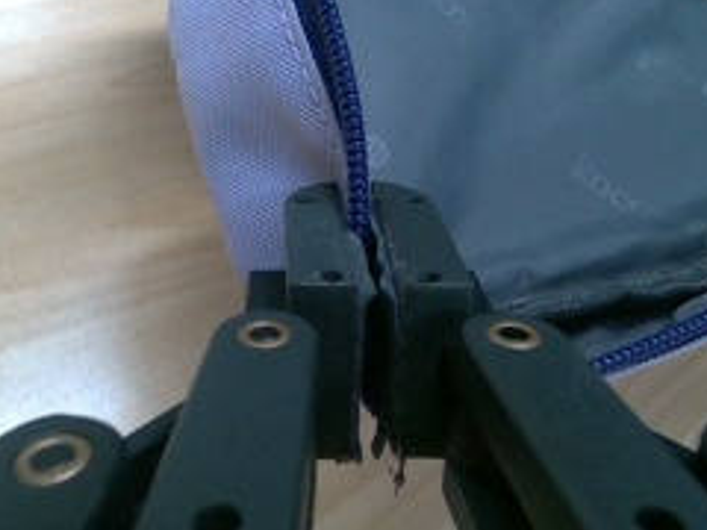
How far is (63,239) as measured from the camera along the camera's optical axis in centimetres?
18.7

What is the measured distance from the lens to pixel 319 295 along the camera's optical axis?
8.2cm

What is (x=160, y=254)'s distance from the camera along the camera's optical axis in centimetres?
19.6

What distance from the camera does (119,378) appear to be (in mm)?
174

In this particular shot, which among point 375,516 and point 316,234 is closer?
point 316,234

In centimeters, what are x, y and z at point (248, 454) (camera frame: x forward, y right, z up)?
(5.7, -0.9, -1.7)

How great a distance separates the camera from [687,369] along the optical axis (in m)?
0.249

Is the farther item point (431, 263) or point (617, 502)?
point (431, 263)

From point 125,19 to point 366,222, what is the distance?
0.186 metres

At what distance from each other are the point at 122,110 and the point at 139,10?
0.172ft

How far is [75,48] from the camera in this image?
22.2 centimetres

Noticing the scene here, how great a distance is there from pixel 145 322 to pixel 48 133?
0.074m

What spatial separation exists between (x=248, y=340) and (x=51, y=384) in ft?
0.387

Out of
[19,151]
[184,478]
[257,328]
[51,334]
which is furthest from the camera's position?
[19,151]

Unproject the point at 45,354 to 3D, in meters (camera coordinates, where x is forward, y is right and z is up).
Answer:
(0.170, -0.084, -0.025)

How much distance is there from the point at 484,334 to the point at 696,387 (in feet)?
0.673

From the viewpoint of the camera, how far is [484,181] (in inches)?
6.61

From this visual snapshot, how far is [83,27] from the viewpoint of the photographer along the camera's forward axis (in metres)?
0.228

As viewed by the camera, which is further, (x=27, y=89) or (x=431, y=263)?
(x=27, y=89)

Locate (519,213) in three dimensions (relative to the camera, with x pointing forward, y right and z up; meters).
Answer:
(0.167, 0.042, 0.013)

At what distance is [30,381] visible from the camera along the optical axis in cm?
16.5

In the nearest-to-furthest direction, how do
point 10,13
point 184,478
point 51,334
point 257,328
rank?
point 184,478 < point 257,328 < point 51,334 < point 10,13

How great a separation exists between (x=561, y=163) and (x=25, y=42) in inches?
7.25
